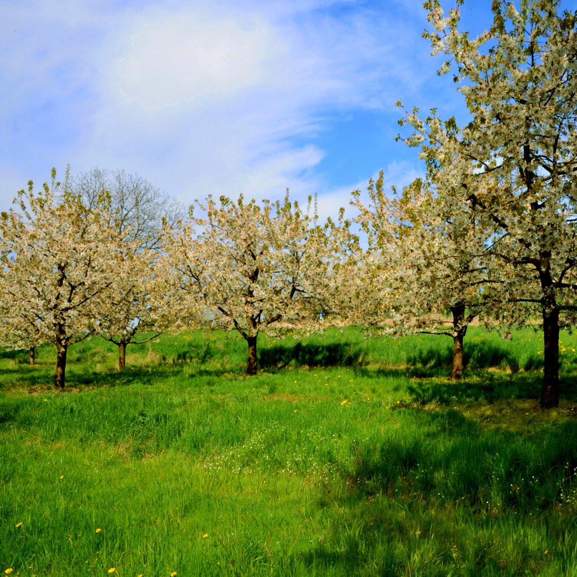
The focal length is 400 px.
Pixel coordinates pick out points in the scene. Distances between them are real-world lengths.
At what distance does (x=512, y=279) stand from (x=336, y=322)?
512 inches

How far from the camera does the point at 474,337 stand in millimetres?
19078

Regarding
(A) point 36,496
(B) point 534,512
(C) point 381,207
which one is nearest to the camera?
(B) point 534,512

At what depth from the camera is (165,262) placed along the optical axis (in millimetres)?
18625

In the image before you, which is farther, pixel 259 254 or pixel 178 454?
pixel 259 254

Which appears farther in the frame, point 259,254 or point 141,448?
point 259,254

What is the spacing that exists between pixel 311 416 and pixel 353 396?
10.3 ft

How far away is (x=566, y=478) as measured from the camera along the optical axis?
539cm

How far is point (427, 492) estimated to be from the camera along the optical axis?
543 centimetres

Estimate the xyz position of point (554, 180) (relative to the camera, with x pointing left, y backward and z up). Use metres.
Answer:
(-4.93, -7.42, 1.99)

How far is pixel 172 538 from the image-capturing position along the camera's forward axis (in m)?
4.22

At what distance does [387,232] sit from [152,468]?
13149mm

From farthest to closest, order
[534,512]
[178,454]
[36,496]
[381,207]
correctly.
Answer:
[381,207], [178,454], [36,496], [534,512]

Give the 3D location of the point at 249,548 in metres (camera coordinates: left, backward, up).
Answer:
(0.39, -3.96, -2.57)

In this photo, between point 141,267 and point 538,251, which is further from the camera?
point 141,267

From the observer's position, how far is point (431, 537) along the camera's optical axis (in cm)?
399

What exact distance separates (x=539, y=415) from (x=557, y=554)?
5667mm

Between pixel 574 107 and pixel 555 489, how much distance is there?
6.83 m

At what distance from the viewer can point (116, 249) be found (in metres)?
16.6

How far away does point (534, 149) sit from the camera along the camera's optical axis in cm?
834

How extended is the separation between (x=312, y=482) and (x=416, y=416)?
379 centimetres

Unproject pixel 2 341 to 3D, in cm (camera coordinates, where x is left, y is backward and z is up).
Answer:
(1107, -1552, -207)

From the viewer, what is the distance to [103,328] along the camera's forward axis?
16469mm
